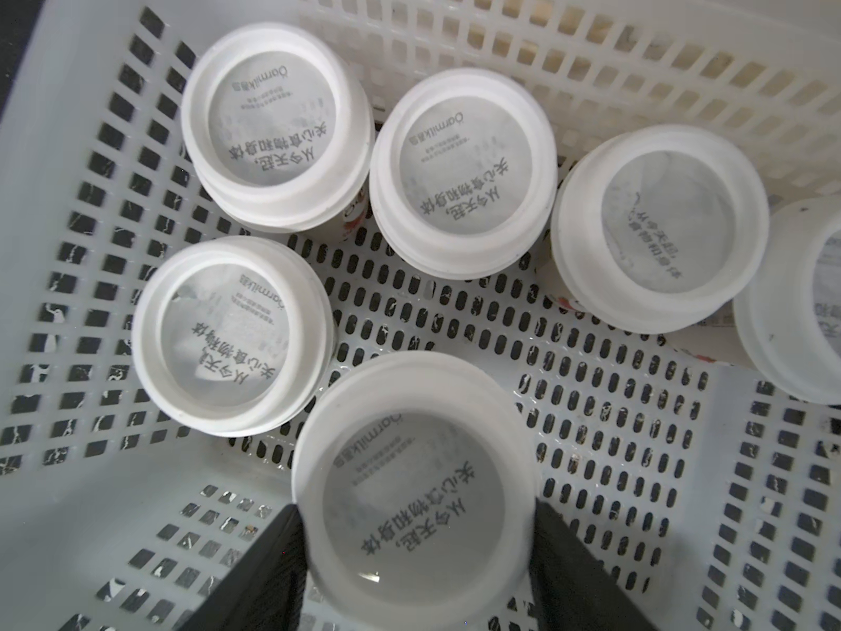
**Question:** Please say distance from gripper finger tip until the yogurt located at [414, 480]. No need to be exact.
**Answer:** 18 mm

